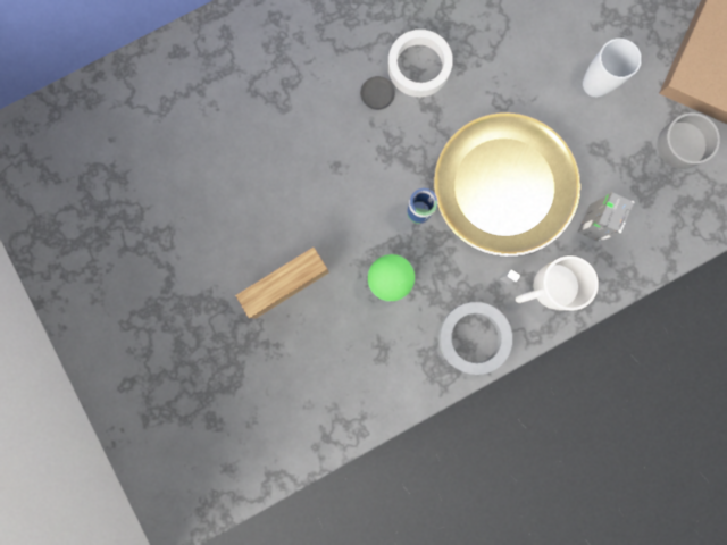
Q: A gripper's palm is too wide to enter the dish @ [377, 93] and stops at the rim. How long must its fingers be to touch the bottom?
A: approximately 0.007 metres
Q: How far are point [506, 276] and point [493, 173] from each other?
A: approximately 0.173 metres
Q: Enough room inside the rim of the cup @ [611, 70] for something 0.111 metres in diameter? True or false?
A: false
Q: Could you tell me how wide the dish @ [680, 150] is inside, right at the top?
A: approximately 0.074 metres
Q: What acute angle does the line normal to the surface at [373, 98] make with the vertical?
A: approximately 1°
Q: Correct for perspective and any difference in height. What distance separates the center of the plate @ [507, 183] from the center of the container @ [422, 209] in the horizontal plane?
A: approximately 0.141 metres
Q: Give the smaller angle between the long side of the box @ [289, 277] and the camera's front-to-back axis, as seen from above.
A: approximately 59°
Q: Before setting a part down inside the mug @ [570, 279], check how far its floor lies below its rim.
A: approximately 0.060 metres
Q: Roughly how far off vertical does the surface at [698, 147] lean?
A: approximately 90°
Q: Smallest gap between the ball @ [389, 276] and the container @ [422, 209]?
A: approximately 0.063 metres
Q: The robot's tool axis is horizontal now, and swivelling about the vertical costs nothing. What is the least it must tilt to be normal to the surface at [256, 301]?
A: approximately 90°
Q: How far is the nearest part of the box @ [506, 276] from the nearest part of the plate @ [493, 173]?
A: approximately 0.026 metres
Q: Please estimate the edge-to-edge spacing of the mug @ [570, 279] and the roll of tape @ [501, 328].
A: approximately 0.028 metres
